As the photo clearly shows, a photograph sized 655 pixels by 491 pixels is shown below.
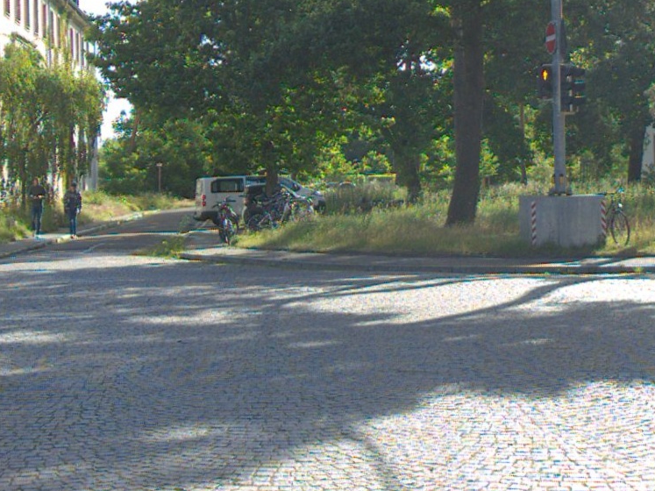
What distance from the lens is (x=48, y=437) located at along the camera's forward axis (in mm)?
8813

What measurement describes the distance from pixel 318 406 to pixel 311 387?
93 centimetres

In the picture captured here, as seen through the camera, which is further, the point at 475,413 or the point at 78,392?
the point at 78,392

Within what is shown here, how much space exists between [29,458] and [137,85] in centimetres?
3766

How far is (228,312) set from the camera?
16837 millimetres

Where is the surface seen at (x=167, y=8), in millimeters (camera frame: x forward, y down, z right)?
(44226, -7080, -4989)

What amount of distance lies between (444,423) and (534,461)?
1211 mm

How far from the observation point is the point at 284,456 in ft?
26.2

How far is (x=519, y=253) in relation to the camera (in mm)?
26518

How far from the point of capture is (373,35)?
33.0 meters

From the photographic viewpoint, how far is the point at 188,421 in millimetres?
9172

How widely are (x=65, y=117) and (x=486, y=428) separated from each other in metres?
48.6

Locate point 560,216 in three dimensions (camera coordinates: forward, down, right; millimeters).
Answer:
(26576, -522, 4400)

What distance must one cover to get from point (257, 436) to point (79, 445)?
105cm

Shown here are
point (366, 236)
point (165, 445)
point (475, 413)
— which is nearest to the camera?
point (165, 445)

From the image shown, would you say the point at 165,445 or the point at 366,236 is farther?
the point at 366,236

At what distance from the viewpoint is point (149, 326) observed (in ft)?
50.6

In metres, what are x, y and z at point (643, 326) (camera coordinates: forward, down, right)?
(14.41, 0.78, 3.21)

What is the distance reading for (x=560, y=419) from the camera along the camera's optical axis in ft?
29.7

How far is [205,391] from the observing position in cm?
1039

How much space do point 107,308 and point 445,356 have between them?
687 centimetres

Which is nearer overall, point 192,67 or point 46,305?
point 46,305

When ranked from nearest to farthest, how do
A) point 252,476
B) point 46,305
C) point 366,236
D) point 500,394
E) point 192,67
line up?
1. point 252,476
2. point 500,394
3. point 46,305
4. point 366,236
5. point 192,67
